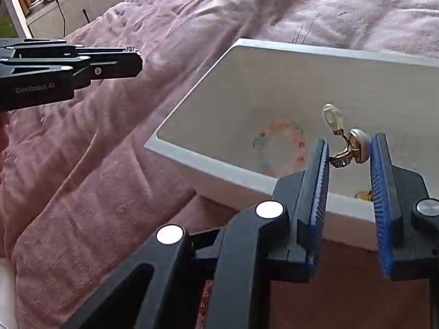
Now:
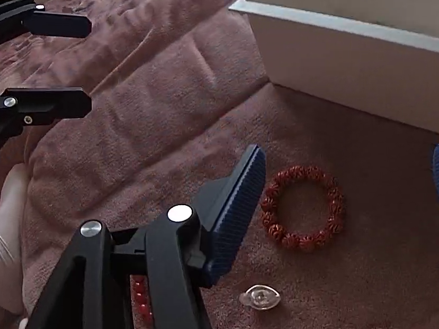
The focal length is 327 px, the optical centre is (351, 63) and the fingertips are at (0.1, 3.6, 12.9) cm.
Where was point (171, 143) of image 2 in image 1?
[122, 252]
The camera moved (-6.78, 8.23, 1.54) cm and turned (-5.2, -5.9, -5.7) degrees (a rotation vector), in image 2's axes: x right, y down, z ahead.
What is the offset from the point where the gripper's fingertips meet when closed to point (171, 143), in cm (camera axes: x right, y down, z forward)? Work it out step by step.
Match in image 1: (122, 252)
Lens distortion: too large to triangulate
Depth by eye ~ 27.8 cm
Right of the camera ~ -17.6 cm
Down from the camera ~ 7.8 cm
From the fingertips = (right, down, depth) - fingertips = (-17.6, 7.8, 27.8) - (0.1, 3.6, 12.9) = (-17.7, 4.2, 14.9) cm
If I closed now, would that point be between the fingertips? no
